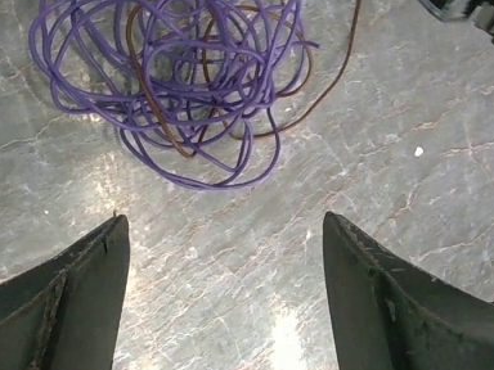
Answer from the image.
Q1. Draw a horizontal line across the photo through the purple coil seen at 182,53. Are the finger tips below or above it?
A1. In the photo, the finger tips are below the purple coil seen at 182,53.

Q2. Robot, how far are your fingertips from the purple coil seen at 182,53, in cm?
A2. Distance from the claw tips to the purple coil seen at 182,53 is estimated at 10.2 centimetres.

